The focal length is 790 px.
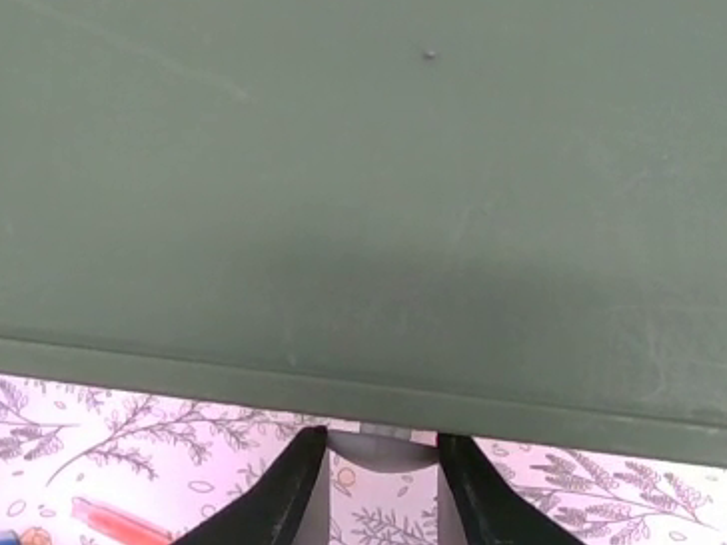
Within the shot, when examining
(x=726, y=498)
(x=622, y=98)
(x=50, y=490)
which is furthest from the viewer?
(x=50, y=490)

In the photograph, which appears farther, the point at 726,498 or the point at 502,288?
the point at 726,498

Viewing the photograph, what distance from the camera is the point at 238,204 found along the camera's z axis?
0.372ft

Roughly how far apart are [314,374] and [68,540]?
0.28m

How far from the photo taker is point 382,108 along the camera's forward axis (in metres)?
0.11

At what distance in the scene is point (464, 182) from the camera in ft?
0.36

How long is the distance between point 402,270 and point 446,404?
0.02 m

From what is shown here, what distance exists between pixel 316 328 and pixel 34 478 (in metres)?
0.29

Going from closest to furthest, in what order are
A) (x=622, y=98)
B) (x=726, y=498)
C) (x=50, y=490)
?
(x=622, y=98), (x=726, y=498), (x=50, y=490)

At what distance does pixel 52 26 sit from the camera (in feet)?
0.40

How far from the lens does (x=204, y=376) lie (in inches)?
4.39

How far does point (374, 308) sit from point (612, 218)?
3.5cm

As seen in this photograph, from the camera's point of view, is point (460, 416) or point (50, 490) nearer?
point (460, 416)

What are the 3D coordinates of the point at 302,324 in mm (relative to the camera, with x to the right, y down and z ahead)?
(-9, 7, 111)

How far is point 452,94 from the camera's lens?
4.39 inches

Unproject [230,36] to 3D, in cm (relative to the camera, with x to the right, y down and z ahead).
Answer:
(-1.9, -3.4, 11.8)

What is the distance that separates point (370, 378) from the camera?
0.11m

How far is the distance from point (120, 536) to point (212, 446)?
5.7 cm

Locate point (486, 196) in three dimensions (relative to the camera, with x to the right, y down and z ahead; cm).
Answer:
(1.7, -1.0, 11.0)

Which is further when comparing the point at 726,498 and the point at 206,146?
the point at 726,498

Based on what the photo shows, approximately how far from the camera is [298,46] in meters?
0.12

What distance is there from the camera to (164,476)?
340mm
